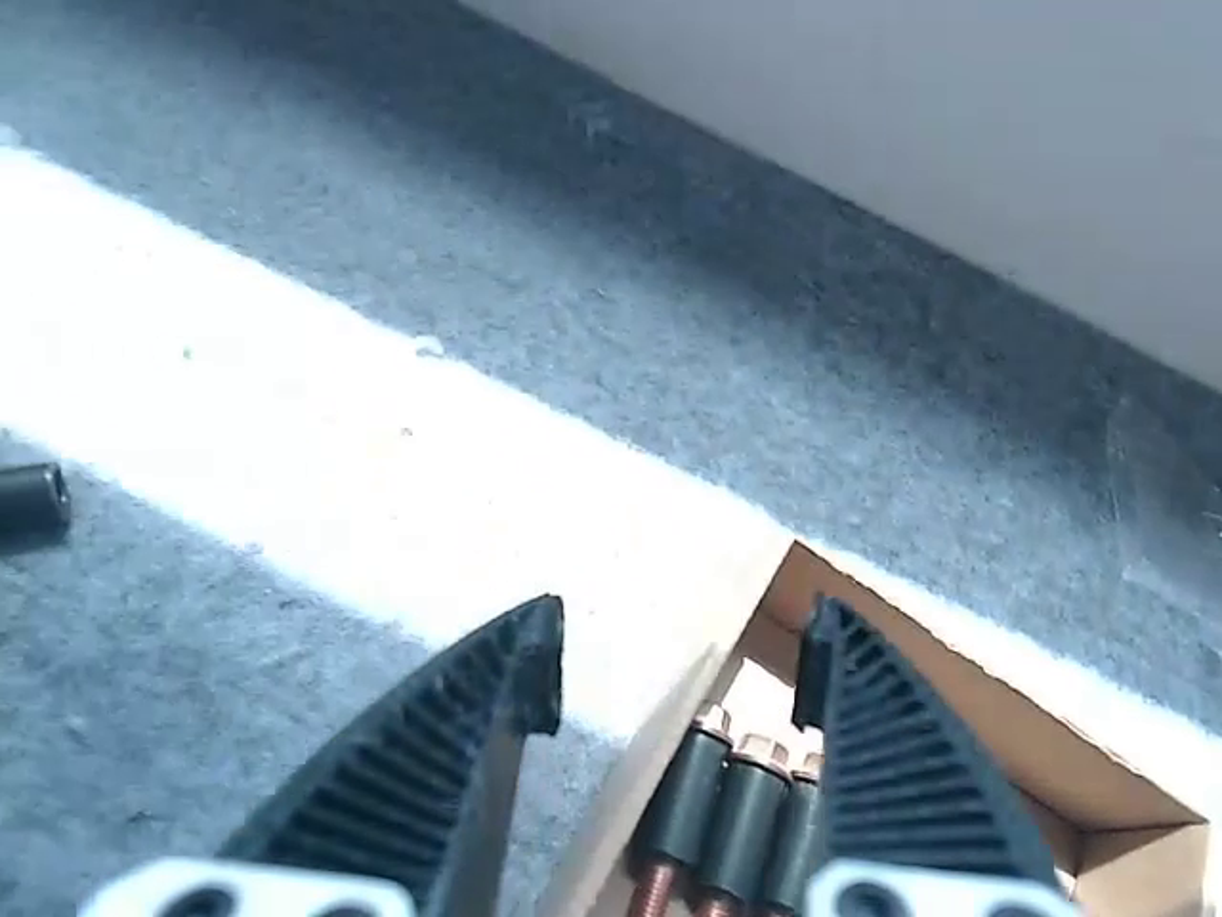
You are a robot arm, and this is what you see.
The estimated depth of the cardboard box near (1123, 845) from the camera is twenty-seven centimetres.
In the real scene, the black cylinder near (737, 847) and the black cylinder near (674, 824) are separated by two centimetres, point to point.
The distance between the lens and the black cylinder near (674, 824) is twenty-four centimetres.
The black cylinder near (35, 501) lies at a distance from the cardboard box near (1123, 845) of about thirty-three centimetres.
